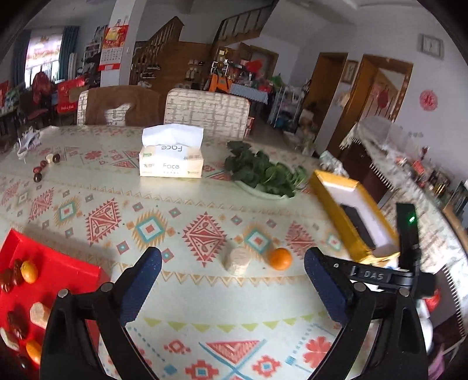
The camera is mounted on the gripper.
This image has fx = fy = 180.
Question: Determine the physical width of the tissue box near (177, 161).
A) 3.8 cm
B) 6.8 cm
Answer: B

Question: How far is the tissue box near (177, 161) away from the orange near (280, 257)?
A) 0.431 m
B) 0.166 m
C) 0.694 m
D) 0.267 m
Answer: D

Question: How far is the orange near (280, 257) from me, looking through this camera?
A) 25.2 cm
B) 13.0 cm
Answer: A

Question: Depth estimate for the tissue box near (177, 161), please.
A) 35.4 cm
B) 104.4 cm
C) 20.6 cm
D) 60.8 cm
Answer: A

